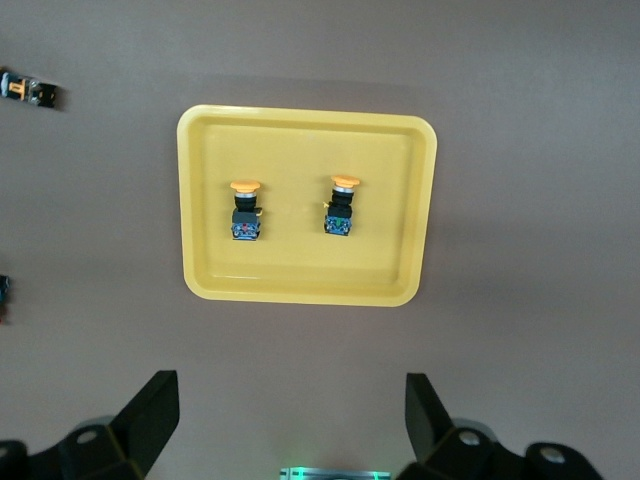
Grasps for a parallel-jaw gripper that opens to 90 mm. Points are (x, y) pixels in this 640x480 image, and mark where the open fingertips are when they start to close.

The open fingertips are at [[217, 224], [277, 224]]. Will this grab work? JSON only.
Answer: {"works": true}

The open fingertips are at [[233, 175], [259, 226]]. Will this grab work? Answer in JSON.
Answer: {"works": false, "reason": "finger_hits_object"}

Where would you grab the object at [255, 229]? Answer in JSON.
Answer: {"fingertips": [[228, 207], [270, 210]]}

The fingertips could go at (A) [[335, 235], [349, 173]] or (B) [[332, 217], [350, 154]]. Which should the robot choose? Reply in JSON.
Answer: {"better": "A", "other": "finger_hits_object"}

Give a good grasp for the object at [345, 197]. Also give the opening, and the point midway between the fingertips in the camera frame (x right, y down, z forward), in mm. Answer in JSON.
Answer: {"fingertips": [[319, 201], [359, 207]], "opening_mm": 56, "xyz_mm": [23, -51, 539]}

